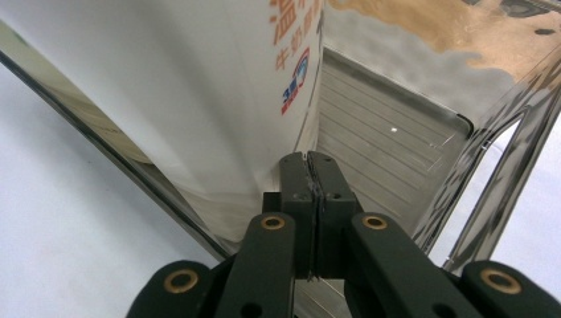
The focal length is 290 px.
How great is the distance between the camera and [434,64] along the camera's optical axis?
0.537 ft

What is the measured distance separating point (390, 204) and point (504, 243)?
2.29 inches

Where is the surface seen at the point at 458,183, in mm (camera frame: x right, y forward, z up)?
(94, 150, -13)

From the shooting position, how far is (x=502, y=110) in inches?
5.69

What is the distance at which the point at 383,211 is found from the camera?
6.16 inches

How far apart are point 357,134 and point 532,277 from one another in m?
0.111

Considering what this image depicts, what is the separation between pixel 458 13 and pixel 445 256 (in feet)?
0.390

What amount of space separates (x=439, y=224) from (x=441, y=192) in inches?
0.71

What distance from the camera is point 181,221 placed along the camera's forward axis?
161 millimetres

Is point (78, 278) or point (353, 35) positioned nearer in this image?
point (78, 278)

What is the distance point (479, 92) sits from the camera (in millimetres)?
158

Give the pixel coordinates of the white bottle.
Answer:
(164, 100)

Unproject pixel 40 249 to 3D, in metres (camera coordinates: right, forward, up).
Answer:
(-0.134, 0.159, -0.051)

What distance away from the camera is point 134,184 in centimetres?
17.2

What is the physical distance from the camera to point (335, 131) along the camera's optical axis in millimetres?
180

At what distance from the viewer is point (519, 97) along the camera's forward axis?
132mm

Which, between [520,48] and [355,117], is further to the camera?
[355,117]
